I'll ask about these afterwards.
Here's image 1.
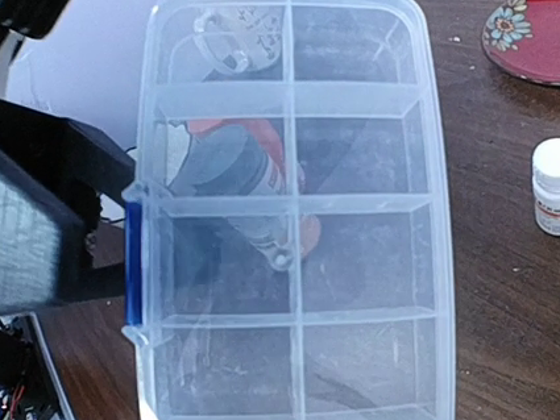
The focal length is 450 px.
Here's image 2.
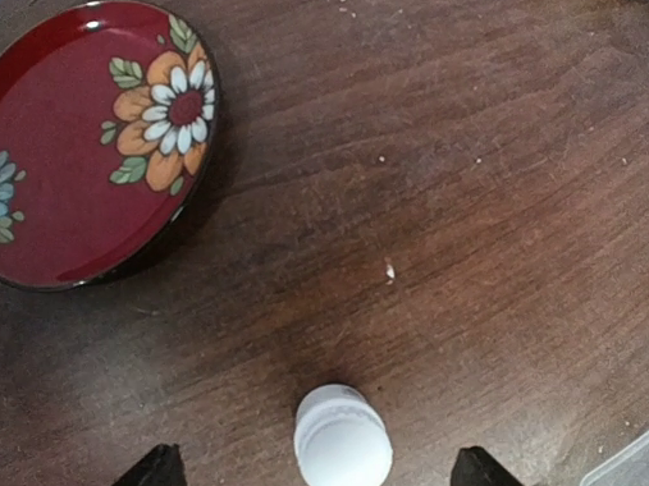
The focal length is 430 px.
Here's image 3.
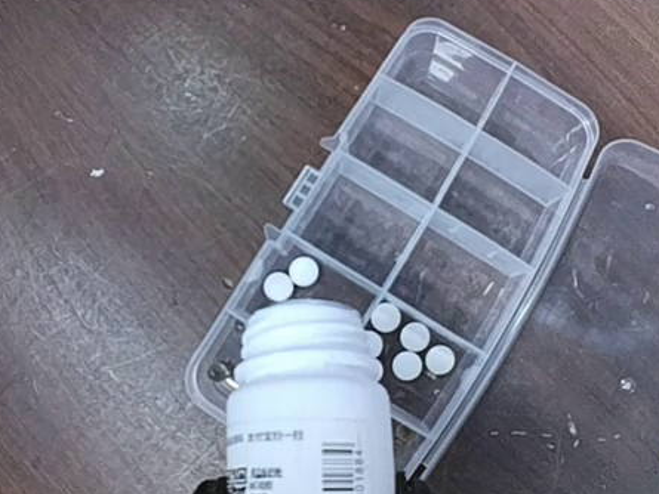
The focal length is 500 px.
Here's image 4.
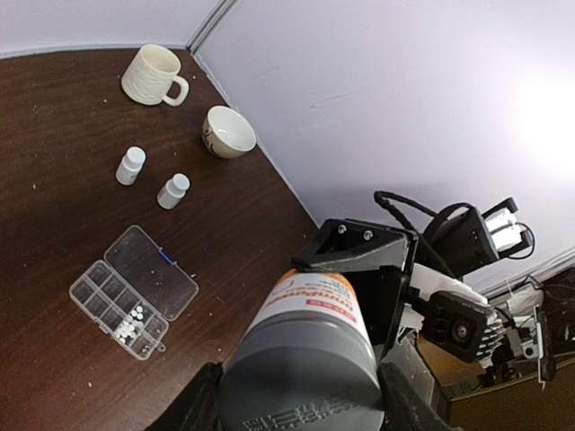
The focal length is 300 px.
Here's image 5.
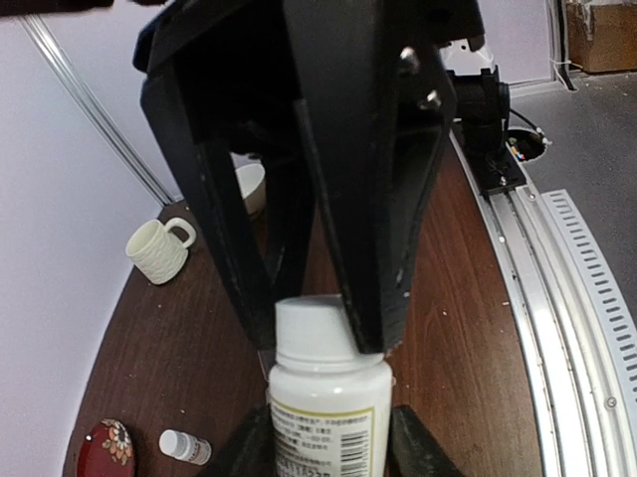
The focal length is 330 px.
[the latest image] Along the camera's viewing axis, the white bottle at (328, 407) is 7.0 cm out.
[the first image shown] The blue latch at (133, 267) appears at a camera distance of 8.3 cm.
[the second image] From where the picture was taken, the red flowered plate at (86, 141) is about 18.9 cm away.
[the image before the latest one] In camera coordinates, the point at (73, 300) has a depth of 28.9 cm.
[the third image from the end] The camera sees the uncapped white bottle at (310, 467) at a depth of 7.7 cm.
